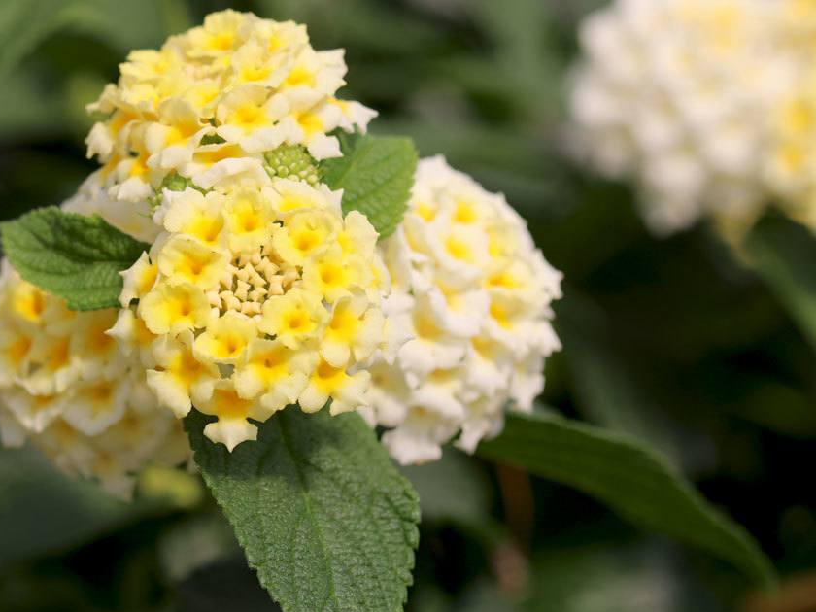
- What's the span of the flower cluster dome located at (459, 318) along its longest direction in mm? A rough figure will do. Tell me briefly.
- The estimated length of the flower cluster dome located at (459, 318) is 30 millimeters.
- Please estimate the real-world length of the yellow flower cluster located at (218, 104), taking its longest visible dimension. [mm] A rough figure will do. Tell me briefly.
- The physical length of the yellow flower cluster located at (218, 104) comes to roughly 28 millimeters.
